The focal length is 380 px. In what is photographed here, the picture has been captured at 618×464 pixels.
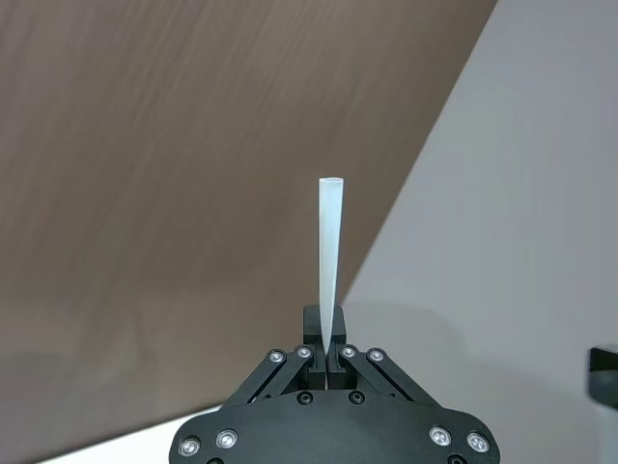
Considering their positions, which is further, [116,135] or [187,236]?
[187,236]

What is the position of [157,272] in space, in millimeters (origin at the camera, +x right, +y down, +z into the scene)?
(-148, 38, 374)

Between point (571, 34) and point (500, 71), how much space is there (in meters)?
0.110

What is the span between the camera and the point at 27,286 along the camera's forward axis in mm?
282

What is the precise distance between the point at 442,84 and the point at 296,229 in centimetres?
40.1

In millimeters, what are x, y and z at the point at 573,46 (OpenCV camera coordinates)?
(431, -304, 612)

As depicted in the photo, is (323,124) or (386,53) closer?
(323,124)

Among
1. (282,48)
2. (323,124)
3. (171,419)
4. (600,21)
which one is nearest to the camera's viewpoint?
(282,48)

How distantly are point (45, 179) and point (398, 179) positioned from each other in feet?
1.914

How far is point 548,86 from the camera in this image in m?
0.625

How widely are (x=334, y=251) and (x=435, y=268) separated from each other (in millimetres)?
597

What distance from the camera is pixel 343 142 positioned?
1.715 ft

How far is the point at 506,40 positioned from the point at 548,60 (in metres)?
0.086

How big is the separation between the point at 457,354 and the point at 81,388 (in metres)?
0.566

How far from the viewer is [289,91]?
1.315ft

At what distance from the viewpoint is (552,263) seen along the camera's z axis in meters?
0.591

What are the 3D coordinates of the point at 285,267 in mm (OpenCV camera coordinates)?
(-33, 48, 551)

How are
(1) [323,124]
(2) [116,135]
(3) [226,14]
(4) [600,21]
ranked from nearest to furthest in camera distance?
(2) [116,135], (3) [226,14], (1) [323,124], (4) [600,21]

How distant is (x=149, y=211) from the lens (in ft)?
1.101

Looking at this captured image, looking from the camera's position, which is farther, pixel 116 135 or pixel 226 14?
pixel 226 14

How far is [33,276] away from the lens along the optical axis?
0.283 m

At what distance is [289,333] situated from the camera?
2.165 feet

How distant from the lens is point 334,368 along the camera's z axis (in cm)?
14.3
